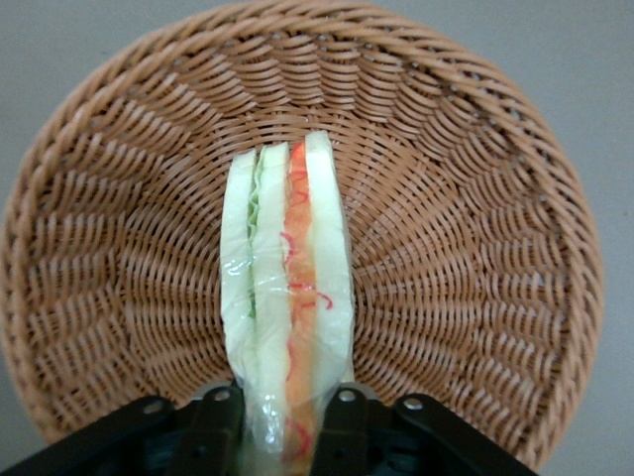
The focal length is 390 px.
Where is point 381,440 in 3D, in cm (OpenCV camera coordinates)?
(1.7, 5.5, 10.6)

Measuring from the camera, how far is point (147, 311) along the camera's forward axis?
0.229m

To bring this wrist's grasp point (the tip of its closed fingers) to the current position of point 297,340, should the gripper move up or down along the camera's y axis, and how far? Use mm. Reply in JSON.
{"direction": "up", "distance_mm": 19}

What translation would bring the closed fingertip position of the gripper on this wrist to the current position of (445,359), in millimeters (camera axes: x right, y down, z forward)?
(88, 18, 68)

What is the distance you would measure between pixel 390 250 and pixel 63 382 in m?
0.191

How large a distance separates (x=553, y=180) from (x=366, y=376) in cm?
14.7

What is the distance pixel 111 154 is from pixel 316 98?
10.8 centimetres

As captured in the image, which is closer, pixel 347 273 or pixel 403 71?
pixel 347 273

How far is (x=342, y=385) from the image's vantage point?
0.415 feet

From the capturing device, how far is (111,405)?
0.718ft

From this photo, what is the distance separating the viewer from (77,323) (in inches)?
8.28

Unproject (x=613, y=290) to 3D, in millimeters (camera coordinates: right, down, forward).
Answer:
(185, 30, 241)

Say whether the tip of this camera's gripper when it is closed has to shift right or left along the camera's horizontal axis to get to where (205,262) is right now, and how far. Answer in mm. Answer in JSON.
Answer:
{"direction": "left", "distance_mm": 55}

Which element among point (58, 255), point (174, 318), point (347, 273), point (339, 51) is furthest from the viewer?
point (174, 318)

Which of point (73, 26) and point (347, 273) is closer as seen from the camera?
point (347, 273)

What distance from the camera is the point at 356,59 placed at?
17.6cm

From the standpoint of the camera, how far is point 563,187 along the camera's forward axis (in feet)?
0.565

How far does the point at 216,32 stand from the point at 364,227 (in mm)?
119

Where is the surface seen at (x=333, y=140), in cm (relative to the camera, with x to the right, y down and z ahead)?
(0.8, -5.7, 21.2)

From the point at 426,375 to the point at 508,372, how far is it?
4.6 cm

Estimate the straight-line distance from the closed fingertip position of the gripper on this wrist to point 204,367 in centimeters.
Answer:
9.2

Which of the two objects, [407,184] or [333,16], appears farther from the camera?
[407,184]

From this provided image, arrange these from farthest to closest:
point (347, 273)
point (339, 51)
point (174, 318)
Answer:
point (174, 318)
point (339, 51)
point (347, 273)

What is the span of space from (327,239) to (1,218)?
212 millimetres

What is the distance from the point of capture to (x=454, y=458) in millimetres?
90

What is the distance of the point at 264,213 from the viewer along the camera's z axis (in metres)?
0.153

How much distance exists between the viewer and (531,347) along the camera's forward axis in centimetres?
20.1
